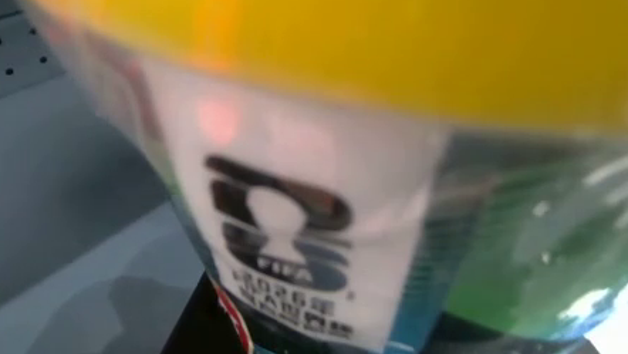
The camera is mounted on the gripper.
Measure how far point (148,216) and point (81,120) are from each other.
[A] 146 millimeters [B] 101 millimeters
B
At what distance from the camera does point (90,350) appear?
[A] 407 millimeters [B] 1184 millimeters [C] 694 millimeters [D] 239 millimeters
D
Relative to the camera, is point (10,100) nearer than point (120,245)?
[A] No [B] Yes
A
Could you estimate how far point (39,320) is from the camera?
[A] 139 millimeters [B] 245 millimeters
B
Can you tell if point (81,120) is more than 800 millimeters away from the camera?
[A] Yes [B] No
B
